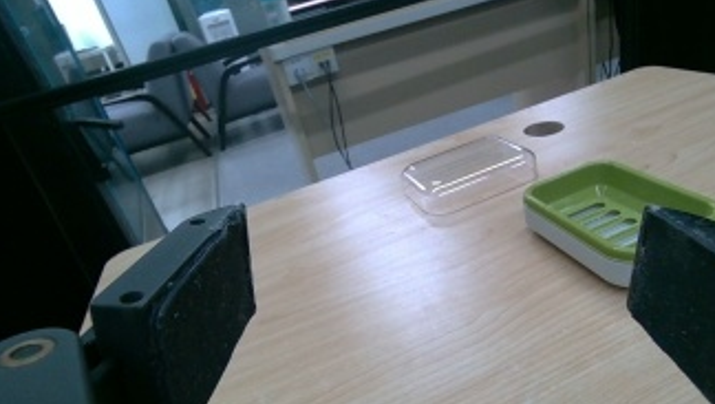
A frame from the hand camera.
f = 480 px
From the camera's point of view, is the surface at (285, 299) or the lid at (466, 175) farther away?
lid at (466, 175)
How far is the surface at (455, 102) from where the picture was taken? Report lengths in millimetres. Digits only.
1457
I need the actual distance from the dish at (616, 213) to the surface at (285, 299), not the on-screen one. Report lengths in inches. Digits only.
11.3
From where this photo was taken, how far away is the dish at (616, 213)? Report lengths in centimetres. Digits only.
37.3
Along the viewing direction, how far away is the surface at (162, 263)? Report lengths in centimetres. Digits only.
7.8
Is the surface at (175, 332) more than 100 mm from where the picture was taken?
No
